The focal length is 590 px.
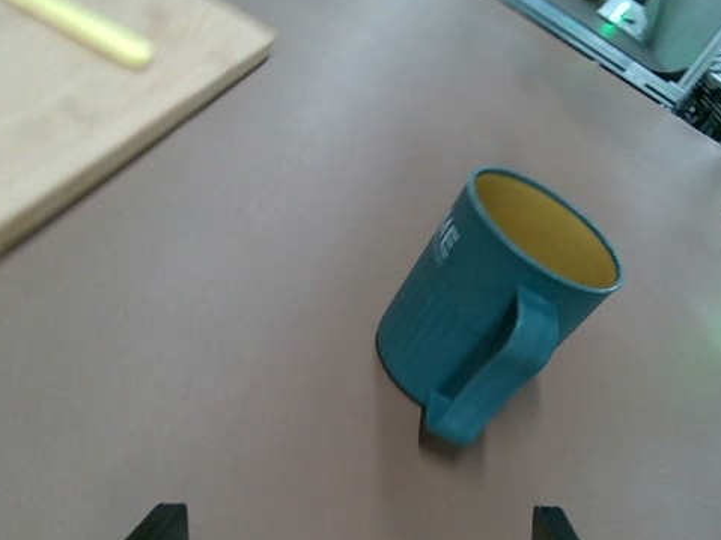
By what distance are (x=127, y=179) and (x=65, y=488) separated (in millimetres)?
164

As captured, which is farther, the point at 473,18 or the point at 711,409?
the point at 473,18

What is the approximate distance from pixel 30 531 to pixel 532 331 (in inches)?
6.71

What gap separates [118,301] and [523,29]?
1.14 metres

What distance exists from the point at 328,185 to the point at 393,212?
0.05m

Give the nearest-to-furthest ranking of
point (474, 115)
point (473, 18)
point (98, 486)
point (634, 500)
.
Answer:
point (98, 486) < point (634, 500) < point (474, 115) < point (473, 18)

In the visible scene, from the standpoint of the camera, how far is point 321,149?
0.42 metres

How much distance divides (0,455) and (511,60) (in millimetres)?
895

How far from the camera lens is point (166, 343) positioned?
236 millimetres

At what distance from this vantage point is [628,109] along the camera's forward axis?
107.8cm

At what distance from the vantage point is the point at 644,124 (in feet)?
3.48

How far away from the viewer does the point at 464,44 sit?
843 millimetres

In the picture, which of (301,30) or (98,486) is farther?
(301,30)

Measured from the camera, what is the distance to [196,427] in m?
0.21

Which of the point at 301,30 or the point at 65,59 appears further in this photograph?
the point at 301,30

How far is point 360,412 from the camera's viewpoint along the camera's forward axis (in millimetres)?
254

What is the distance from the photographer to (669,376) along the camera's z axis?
0.40 metres

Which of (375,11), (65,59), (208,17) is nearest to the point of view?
(65,59)

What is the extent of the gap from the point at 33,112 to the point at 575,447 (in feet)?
1.02

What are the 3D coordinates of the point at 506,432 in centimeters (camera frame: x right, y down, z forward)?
(7.3, 8.2, 28.5)

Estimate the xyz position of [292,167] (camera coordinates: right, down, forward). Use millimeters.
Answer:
(-43, -65, 380)

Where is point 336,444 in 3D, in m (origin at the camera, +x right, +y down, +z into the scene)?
(-0.010, 0.071, 0.236)

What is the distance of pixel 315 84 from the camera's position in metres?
0.49
